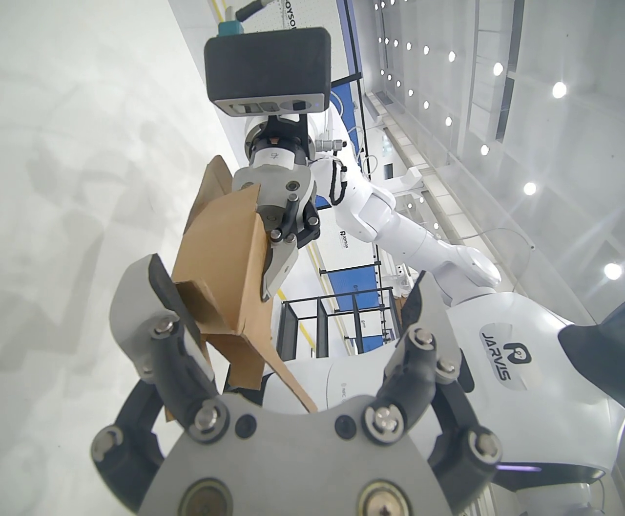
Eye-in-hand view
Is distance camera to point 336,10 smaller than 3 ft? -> no
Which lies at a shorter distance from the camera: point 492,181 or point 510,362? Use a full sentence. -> When point 492,181 and point 510,362 are compared by distance to the camera, the closer is point 510,362.
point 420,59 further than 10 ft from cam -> yes
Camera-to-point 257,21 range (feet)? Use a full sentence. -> From the viewpoint of this photo, point 257,21 is 7.0 ft away.
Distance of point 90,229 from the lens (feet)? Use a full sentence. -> From the lens, point 90,229 is about 0.8 ft away.
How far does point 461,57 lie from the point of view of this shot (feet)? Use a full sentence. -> Point 461,57 lies at roughly 13.4 ft from the camera.
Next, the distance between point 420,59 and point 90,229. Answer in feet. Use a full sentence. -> The straight-line distance between point 420,59 and point 90,229 is 24.5 ft.
